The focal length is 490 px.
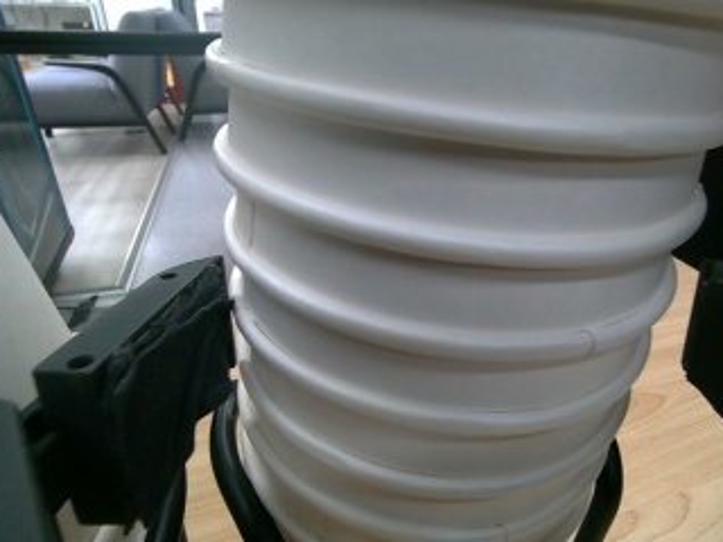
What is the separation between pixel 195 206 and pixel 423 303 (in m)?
2.448

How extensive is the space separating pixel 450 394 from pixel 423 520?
0.082 feet

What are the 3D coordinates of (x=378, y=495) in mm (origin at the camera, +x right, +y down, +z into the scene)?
(3, 33, 72)

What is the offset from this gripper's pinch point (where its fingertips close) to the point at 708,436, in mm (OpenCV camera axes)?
(187, 92, 161)

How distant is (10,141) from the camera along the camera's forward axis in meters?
1.477

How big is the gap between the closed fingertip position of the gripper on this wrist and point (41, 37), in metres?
1.038

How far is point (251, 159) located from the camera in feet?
0.206

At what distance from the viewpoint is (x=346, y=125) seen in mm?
51

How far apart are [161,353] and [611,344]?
0.062 meters

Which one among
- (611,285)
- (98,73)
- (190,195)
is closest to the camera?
(611,285)

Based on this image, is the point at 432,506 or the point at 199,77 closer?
the point at 432,506

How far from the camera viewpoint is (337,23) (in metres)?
0.048

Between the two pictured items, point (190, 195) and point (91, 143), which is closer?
point (190, 195)

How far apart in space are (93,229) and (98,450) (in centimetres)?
234.1

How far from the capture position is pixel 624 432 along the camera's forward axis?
0.279 metres

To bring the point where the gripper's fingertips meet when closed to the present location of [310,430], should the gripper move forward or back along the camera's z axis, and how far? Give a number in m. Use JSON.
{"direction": "back", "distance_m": 0.039}

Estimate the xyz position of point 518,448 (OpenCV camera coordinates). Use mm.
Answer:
(22, 25, 66)

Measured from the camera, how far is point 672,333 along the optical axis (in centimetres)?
36.3

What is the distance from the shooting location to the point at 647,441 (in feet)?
0.894

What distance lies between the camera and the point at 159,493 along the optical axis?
0.244 feet

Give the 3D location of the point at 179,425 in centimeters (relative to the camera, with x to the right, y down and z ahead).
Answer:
(-2.8, 2.4, 7.9)

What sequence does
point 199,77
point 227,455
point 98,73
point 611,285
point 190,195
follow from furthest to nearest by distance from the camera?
1. point 199,77
2. point 98,73
3. point 190,195
4. point 227,455
5. point 611,285

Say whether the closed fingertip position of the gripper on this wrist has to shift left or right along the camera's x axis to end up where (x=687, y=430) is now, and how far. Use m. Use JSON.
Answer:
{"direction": "right", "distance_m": 0.177}

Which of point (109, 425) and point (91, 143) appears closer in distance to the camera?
point (109, 425)

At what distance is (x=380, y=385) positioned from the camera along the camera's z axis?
6.3 cm

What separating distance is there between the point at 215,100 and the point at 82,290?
201.2cm

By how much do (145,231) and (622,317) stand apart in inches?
89.43
